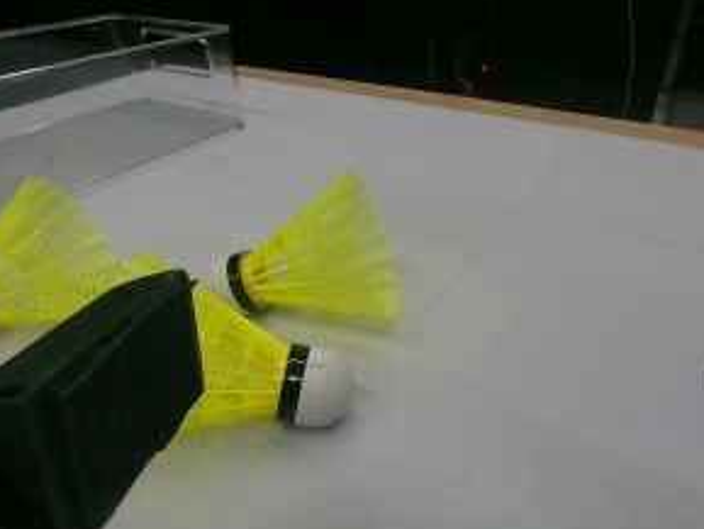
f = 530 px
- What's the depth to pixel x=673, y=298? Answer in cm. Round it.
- Estimated at 22 cm.
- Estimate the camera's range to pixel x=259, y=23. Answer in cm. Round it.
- Its depth is about 145 cm.
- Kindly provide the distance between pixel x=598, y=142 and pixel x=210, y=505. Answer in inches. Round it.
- Looks like 14 in.
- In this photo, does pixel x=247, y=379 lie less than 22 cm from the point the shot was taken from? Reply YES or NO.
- YES
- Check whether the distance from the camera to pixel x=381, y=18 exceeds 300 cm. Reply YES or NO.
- NO
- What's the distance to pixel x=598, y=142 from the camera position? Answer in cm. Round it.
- Pixel x=598, y=142 sits about 38 cm away.
